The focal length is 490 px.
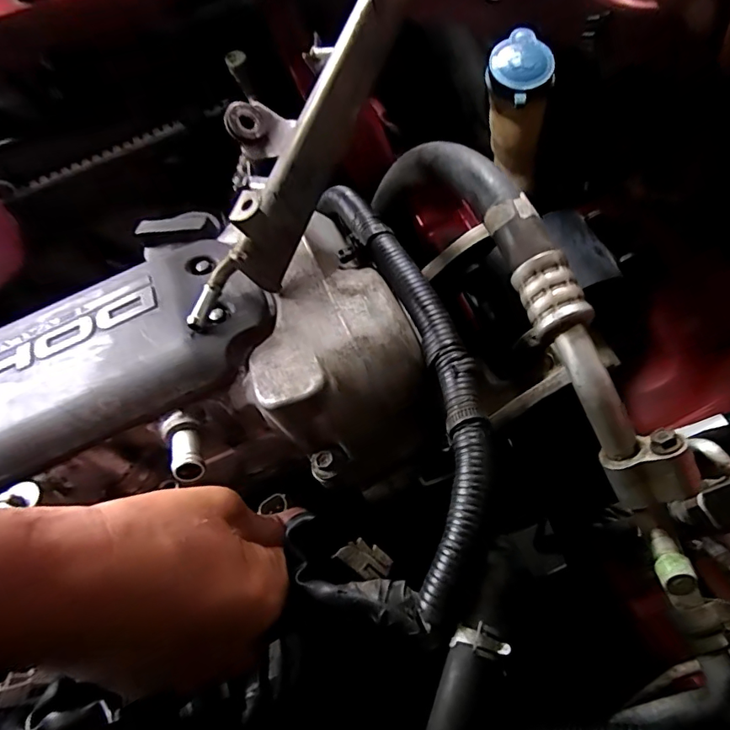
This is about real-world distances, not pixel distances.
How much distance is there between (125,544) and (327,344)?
0.126 metres

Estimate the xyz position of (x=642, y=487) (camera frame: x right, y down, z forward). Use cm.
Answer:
(12.9, 5.7, 20.6)

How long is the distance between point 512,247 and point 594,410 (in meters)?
0.088

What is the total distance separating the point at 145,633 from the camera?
19.1cm

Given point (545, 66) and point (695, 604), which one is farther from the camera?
point (545, 66)

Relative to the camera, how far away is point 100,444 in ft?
0.902

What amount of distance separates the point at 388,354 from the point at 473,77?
10.61 inches

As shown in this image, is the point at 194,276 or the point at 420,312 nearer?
the point at 420,312

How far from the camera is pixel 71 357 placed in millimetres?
290

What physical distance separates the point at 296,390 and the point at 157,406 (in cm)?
7.4

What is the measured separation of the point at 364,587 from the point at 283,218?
19.3cm

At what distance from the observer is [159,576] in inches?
7.65

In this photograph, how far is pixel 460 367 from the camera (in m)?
0.246

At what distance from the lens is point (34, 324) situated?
1.021ft

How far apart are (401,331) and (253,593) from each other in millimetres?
145

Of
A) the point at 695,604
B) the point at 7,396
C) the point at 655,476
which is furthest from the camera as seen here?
the point at 7,396

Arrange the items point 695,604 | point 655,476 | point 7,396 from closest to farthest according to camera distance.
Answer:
point 655,476 → point 695,604 → point 7,396

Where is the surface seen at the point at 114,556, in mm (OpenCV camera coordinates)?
(-91, 72, 192)

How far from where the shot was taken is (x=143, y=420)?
0.874 feet

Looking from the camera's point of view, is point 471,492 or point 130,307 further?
point 130,307

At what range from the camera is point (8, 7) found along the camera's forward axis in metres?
0.432

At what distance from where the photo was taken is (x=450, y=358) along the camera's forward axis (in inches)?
9.91

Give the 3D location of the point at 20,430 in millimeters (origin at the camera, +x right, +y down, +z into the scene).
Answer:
(-168, 34, 268)
